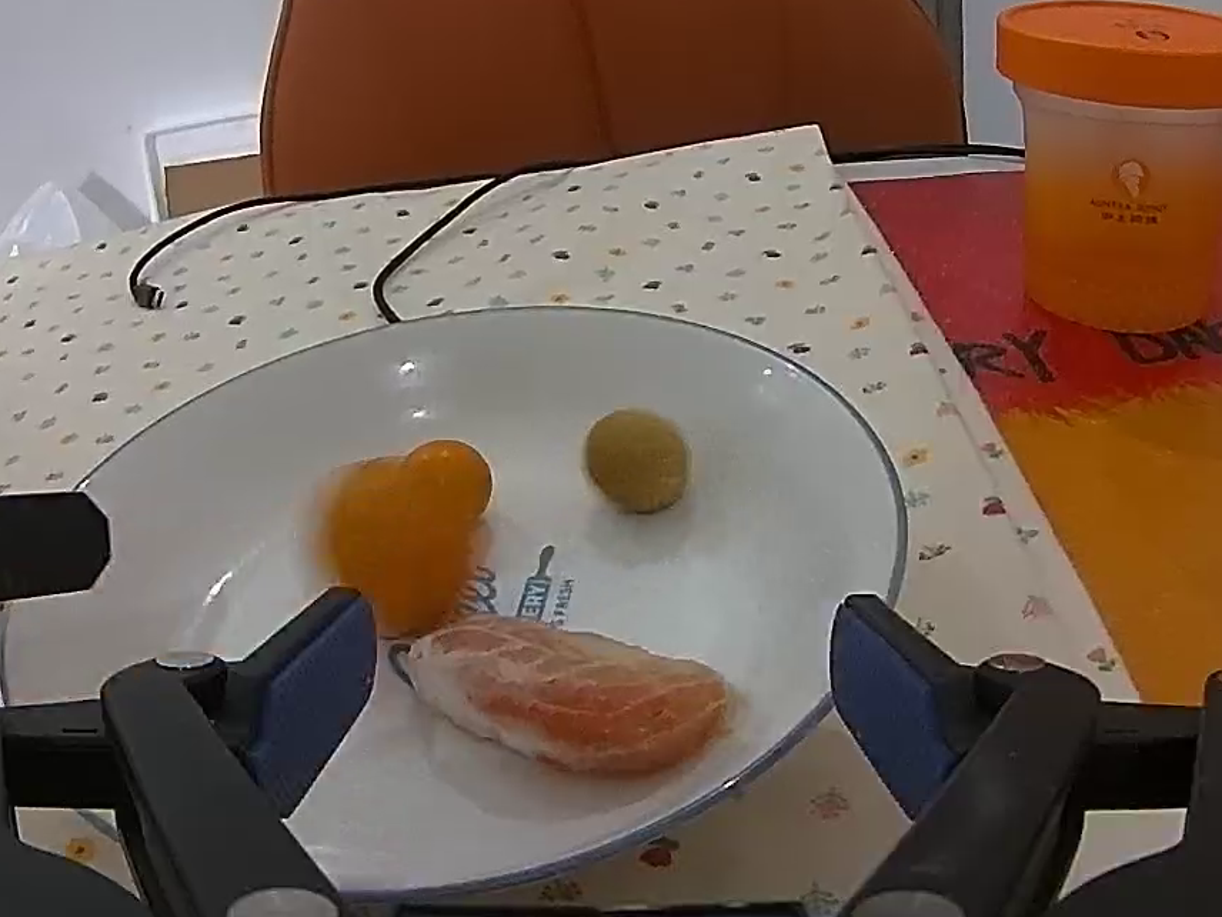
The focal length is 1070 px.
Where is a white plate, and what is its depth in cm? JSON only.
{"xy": [785, 523], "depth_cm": 24.9}
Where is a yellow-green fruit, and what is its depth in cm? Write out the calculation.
Location: (635, 452)
Opposite edges: (584, 461), (688, 461)
Size in the image = 688 − 584 = 104 px
Actual size ≈ 2.7 cm
Depth = focal length × actual size / size in the image = 1070 × 2.7 / 104 = 27.8 cm
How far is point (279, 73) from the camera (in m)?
0.607
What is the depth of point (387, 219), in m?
0.530
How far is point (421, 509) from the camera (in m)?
0.230
